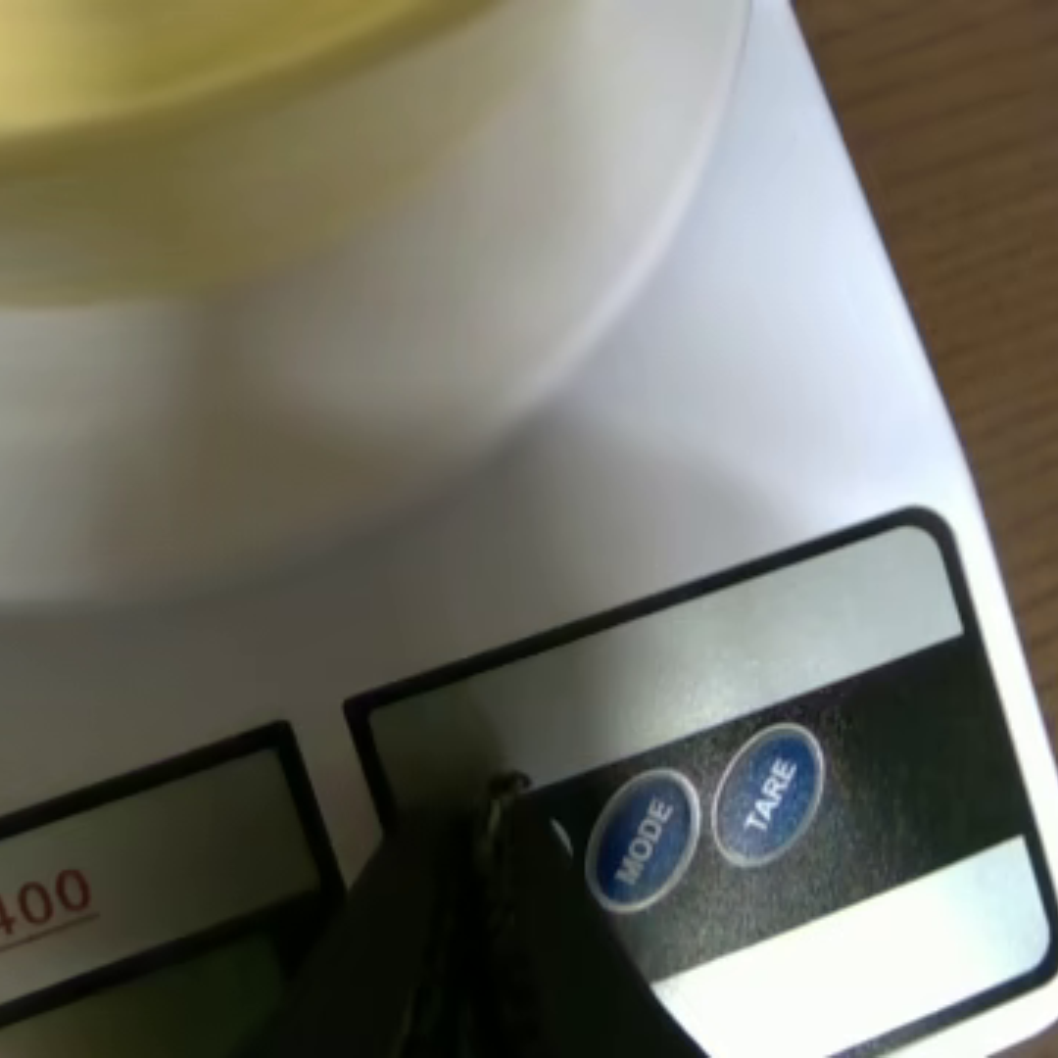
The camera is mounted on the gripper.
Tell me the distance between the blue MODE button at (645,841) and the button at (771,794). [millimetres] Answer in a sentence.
From the blue MODE button to the button it is 15 mm.
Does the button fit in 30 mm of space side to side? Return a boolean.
true
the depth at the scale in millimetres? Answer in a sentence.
Looking through the camera, the scale is about 105 mm away.
